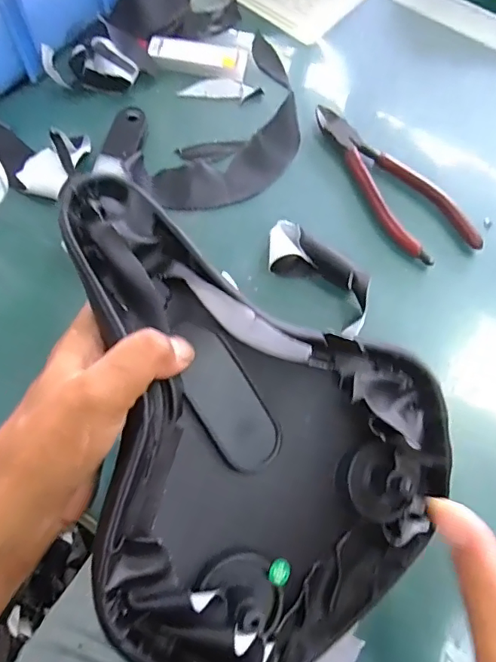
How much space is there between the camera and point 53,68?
0.404m

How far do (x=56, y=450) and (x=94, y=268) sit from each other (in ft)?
0.274

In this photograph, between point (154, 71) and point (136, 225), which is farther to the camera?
point (154, 71)

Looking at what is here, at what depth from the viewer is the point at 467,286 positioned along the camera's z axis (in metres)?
0.361

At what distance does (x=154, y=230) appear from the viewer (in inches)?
9.56

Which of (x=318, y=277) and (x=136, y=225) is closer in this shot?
(x=136, y=225)

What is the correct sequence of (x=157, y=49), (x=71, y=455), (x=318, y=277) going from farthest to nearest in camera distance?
(x=157, y=49), (x=318, y=277), (x=71, y=455)

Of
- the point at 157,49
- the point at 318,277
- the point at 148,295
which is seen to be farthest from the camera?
the point at 157,49

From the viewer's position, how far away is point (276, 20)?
0.454m

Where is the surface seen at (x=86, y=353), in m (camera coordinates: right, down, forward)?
(-0.072, 0.010, 0.224)

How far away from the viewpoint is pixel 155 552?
21.3 centimetres

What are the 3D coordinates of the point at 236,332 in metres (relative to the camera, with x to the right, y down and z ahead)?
(-0.005, 0.001, 0.233)

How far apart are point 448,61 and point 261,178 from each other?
208mm

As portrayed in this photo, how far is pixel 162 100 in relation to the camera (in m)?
0.412

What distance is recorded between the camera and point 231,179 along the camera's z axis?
383 mm

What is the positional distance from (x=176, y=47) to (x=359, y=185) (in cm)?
19.5

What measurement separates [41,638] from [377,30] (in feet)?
1.993

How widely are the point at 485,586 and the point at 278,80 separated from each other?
0.391 meters

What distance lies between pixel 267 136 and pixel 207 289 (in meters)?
0.209

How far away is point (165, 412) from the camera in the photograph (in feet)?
0.738

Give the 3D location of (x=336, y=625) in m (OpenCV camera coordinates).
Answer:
(0.044, 0.148, 0.253)

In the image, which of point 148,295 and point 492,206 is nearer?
point 148,295

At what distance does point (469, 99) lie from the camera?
16.54 inches
